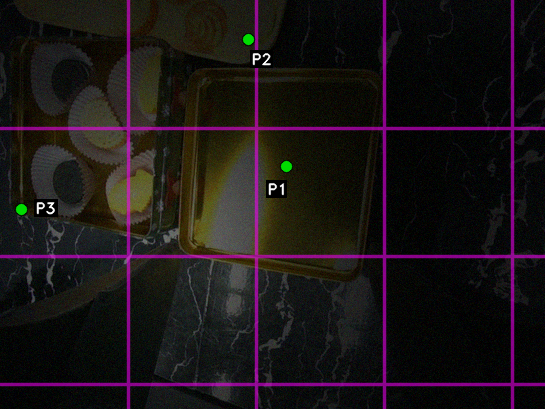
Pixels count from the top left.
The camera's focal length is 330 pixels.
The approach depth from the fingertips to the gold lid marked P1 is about 141 mm.
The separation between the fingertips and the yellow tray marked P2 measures 216 mm.
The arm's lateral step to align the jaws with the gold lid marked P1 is 12 mm to the right.
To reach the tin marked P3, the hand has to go left.
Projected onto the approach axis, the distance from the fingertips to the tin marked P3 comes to 137 mm.
